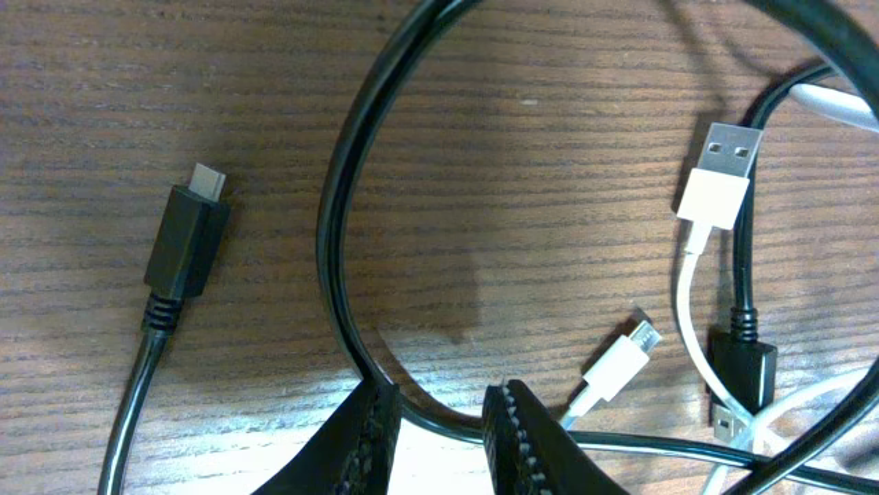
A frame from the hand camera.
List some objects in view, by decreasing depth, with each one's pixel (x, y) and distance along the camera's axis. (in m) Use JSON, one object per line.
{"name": "white usb cable", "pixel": [804, 396], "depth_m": 0.140}
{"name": "black usb cable", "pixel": [745, 363], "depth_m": 0.126}
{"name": "white usb cable", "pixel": [628, 355], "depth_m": 0.122}
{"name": "white usb cable", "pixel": [714, 191], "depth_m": 0.116}
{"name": "black usb cable", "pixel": [190, 233], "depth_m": 0.088}
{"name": "black usb cable", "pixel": [827, 28], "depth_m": 0.078}

